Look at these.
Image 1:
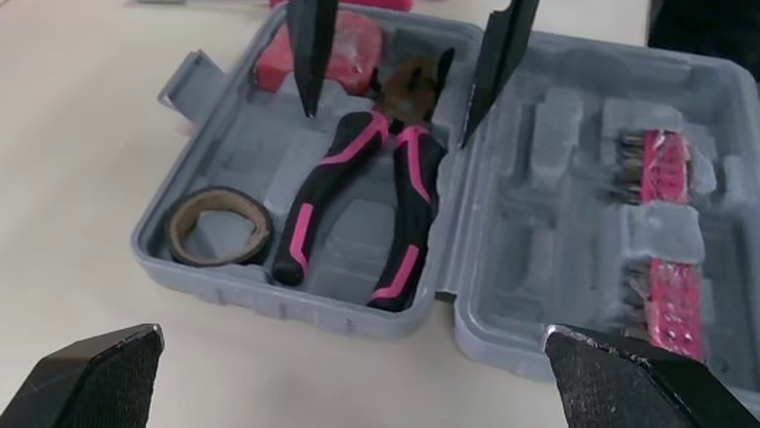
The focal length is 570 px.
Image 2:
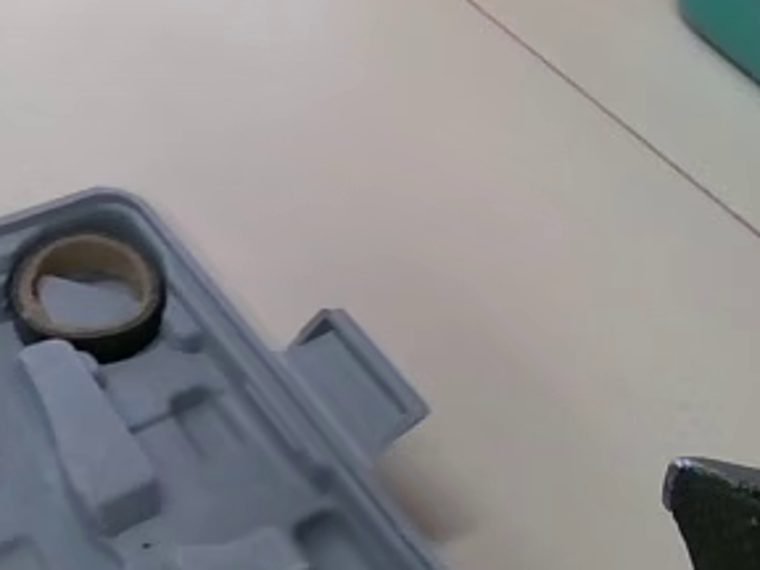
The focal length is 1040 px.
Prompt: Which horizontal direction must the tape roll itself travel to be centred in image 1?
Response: right

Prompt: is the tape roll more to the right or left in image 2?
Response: left

